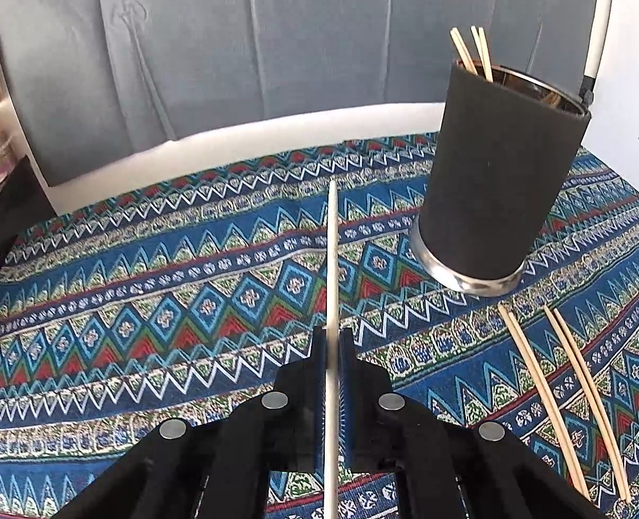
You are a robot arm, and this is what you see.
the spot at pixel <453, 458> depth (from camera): 63 mm.
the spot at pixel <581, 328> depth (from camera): 216 mm.
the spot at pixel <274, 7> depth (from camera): 331 mm.
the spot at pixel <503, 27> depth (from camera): 413 mm.
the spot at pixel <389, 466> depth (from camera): 64 mm.
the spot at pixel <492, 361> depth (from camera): 205 mm.
